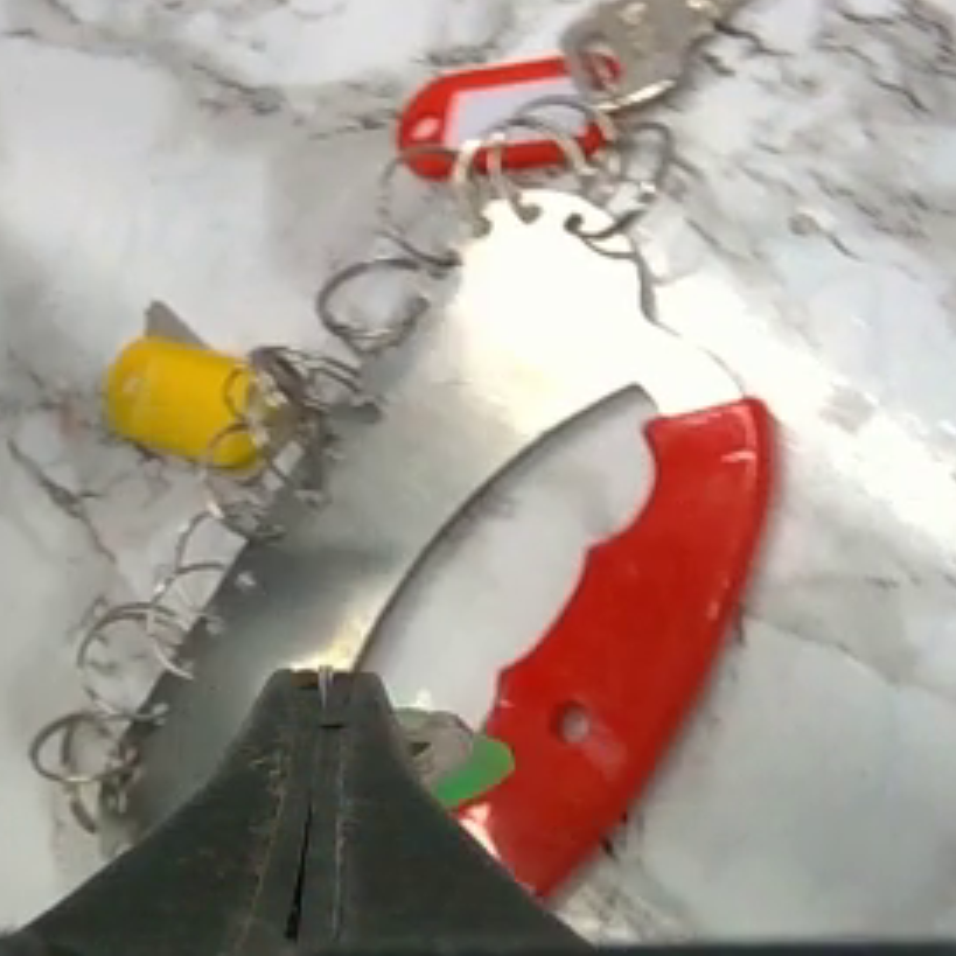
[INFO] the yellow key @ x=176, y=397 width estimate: 0.022 m.
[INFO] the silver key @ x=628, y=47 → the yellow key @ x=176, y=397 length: 0.111 m.
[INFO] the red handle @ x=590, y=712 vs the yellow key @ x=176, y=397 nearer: The red handle.
